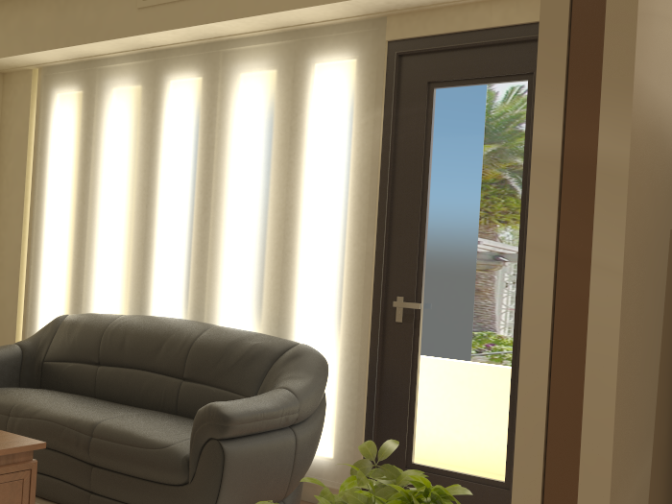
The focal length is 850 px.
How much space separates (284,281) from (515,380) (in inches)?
54.5

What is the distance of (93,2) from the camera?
5.31 metres

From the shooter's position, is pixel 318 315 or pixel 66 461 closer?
pixel 66 461

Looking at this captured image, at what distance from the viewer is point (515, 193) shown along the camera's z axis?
4.12m

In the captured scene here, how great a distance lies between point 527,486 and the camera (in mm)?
1001

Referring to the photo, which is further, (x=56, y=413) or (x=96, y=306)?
(x=96, y=306)

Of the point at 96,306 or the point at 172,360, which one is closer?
the point at 172,360

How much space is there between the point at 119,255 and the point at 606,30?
481 centimetres

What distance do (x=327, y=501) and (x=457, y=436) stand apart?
9.49 ft

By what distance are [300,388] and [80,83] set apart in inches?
115

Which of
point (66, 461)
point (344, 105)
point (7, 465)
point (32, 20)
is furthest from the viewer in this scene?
point (32, 20)

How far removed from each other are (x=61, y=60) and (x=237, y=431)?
3.34 metres

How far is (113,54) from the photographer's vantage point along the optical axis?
553 cm

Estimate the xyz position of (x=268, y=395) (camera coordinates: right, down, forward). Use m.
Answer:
(-0.32, 0.67, 3.97)

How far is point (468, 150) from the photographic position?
4262 millimetres

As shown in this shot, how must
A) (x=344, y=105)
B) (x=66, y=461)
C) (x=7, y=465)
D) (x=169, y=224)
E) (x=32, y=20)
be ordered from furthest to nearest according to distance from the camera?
(x=32, y=20) > (x=169, y=224) > (x=344, y=105) > (x=66, y=461) > (x=7, y=465)

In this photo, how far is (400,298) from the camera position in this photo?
14.4 ft

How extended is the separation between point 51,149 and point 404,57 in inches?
110

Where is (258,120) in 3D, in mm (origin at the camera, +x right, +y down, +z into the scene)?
(-446, -757, 4891)

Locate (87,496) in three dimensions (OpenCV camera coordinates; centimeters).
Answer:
(-120, 119, 404)

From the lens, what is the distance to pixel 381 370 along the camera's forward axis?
4.42m

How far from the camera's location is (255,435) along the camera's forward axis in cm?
381

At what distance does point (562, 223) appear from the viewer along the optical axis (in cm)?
99
